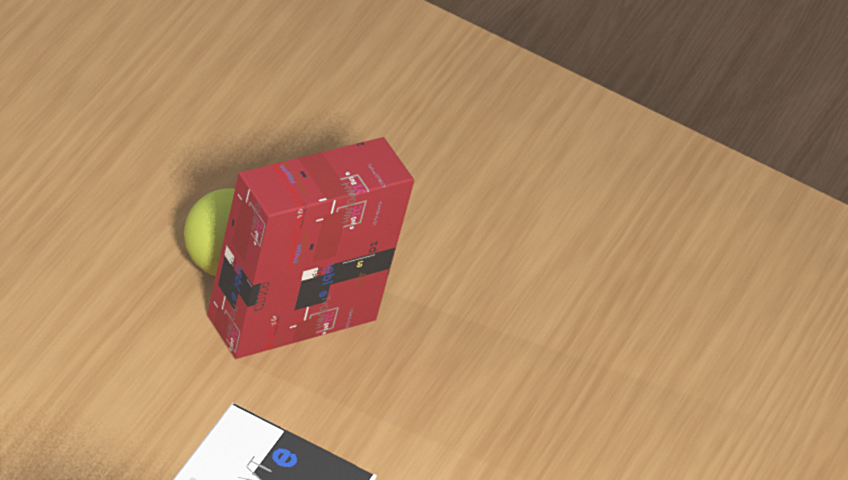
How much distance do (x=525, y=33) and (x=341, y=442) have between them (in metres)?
1.657

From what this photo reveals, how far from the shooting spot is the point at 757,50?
310.7cm

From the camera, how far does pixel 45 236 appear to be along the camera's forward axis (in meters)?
1.480

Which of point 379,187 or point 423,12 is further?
point 423,12

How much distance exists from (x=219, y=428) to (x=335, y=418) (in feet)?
0.948

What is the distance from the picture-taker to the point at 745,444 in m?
1.476

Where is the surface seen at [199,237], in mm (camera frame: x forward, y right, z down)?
(1460, -98, -1)

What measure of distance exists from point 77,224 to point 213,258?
7.1 centimetres

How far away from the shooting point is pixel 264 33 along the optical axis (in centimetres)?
160.4

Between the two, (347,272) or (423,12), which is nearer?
(347,272)

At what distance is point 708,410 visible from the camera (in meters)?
1.486

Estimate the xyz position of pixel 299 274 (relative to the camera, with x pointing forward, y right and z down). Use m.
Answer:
(1.428, -0.053, 0.015)

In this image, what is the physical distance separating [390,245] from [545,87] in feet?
0.655

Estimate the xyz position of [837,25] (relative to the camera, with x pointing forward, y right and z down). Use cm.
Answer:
(315.6, 39.2, -20.3)

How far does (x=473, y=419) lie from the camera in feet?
4.770

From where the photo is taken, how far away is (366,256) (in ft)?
4.737

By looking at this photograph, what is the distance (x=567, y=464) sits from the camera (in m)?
1.446

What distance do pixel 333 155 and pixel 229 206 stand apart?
6.4 centimetres

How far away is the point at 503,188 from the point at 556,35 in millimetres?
1516

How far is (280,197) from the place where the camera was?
139.7 cm
